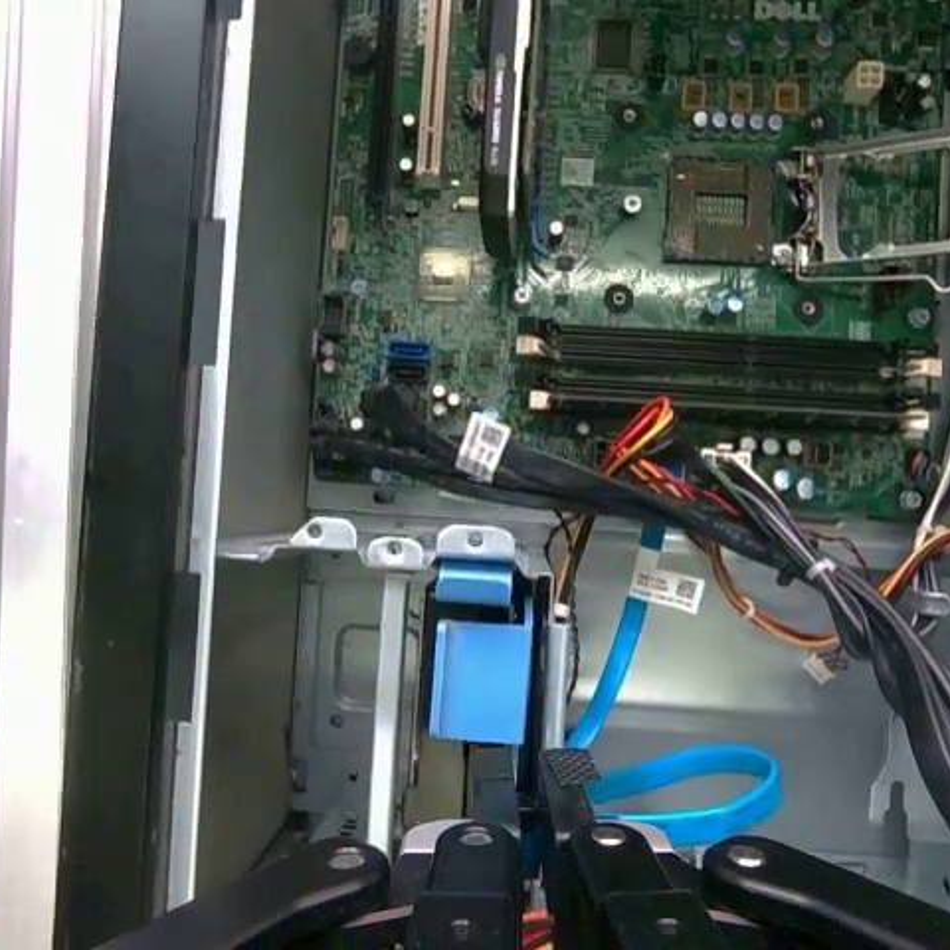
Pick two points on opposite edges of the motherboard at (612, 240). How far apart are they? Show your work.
True size ≈ 23.5 cm
Opposite edges: (330, 222), (934, 261)
Size in the image = √((934 − 330)² + (261 − 222)²) = 605 px
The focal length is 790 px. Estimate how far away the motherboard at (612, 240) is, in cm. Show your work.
Distance = focal length × true size ÷ size in the image = 790 × 23.5 ÷ 605 = 30.7 cm
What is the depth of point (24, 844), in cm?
34.4
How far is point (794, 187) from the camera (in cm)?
31.1
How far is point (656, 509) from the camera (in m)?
0.251
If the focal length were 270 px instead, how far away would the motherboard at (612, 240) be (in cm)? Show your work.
Distance = focal length × true size ÷ size in the image = 270 × 23.5 ÷ 605 = 10.5 cm
